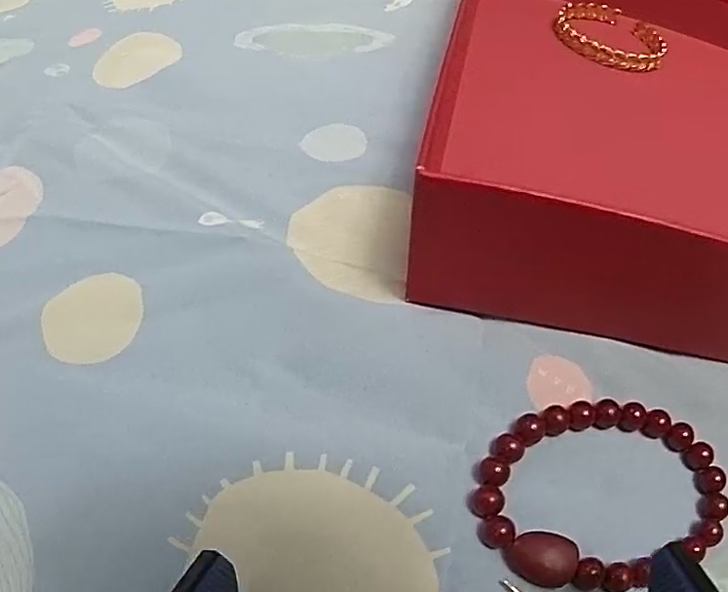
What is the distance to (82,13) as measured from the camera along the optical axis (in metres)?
0.305

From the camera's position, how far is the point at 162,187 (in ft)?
0.667

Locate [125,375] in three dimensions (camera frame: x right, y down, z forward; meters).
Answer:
(-0.067, 0.020, 0.158)

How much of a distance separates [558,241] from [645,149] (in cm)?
11.6

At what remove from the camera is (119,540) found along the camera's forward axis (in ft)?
0.429

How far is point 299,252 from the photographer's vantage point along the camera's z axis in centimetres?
18.4

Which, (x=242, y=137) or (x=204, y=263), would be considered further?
(x=242, y=137)

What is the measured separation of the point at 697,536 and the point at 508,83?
193 millimetres

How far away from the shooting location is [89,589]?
0.403 ft

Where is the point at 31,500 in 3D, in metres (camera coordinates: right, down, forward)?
(-0.090, 0.050, 0.136)

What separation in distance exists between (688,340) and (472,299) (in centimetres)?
6.5

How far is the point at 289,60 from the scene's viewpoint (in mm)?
254

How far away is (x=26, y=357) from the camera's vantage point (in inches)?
6.38

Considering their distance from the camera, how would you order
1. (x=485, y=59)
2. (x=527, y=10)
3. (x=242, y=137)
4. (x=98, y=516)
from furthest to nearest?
(x=527, y=10) > (x=485, y=59) > (x=242, y=137) > (x=98, y=516)

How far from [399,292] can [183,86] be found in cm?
14.5

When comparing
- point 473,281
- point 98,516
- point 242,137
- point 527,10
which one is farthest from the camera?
point 527,10

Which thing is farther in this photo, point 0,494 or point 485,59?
point 485,59

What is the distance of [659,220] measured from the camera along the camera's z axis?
126mm

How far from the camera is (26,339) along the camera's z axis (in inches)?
6.54

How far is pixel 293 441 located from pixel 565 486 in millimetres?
70

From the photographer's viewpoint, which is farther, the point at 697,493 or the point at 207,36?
the point at 207,36

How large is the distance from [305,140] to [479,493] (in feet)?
0.465

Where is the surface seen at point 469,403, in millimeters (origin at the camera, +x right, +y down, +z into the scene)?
(27, 28, 153)
